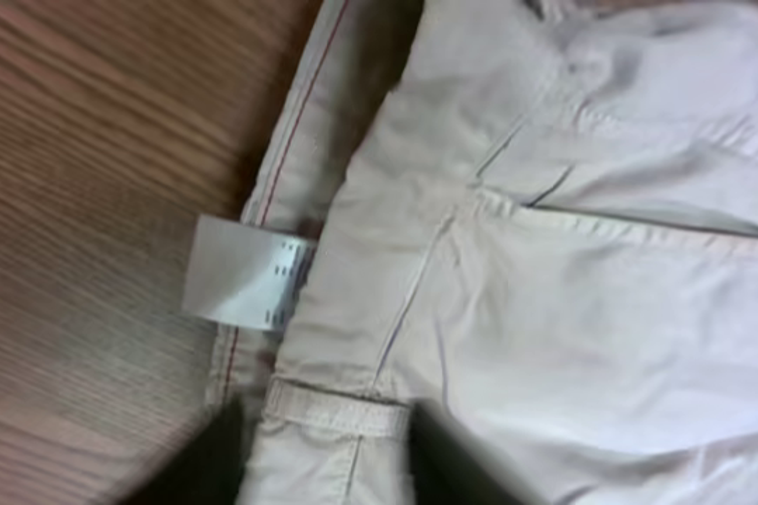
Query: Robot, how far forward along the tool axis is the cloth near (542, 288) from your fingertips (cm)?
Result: About 12.9 centimeters
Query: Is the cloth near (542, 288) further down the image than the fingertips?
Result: No
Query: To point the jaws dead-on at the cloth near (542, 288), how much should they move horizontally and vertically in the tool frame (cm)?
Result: Right 10.8 centimeters; down 4.5 centimeters
